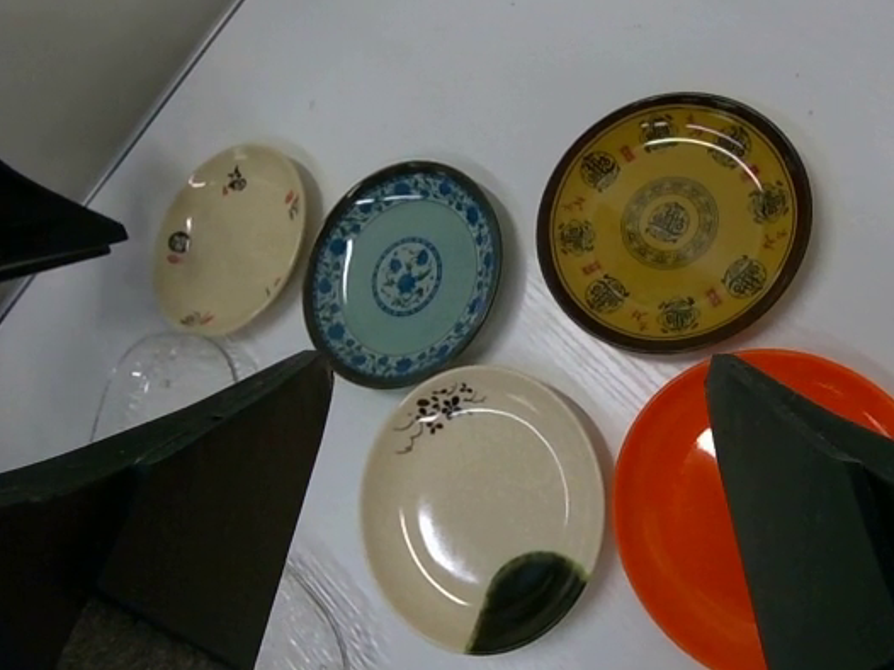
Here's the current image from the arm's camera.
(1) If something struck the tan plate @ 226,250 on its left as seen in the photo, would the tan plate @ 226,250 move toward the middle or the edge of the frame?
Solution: the middle
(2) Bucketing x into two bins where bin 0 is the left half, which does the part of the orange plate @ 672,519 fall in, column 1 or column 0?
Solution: column 1
